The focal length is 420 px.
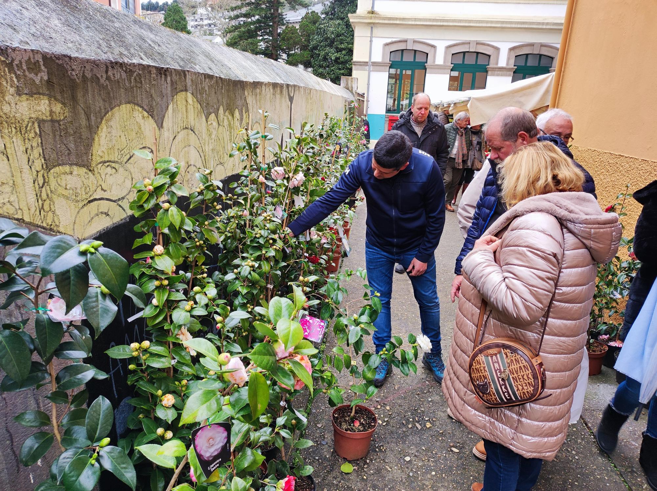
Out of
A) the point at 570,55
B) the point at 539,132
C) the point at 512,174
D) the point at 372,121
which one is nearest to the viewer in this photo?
the point at 512,174

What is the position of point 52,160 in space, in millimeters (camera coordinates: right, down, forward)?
(-914, -283, 1387)

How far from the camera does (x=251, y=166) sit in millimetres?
2562

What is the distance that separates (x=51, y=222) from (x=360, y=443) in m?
1.98

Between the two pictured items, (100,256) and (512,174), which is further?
(512,174)

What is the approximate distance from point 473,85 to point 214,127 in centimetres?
2186

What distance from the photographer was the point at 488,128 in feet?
8.41

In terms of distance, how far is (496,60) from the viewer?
21031 mm

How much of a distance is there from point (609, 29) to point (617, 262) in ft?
8.56

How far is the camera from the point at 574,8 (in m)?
5.31

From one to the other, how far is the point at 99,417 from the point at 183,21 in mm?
28623

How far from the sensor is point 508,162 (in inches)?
76.0

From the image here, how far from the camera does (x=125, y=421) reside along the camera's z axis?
1.89 metres

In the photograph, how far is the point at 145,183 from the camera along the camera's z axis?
1401 mm

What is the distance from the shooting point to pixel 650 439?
96.2 inches

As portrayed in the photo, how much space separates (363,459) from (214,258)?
1.64m

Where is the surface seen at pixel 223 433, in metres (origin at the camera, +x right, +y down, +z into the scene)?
(-0.28, 0.51, 1.12)

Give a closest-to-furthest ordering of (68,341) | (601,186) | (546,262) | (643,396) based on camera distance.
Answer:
1. (68,341)
2. (546,262)
3. (643,396)
4. (601,186)

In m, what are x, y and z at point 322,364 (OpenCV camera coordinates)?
(-0.03, 0.57, 2.01)

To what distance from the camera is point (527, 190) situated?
1.81m

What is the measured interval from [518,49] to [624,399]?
22499mm

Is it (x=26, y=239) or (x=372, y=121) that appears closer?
(x=26, y=239)
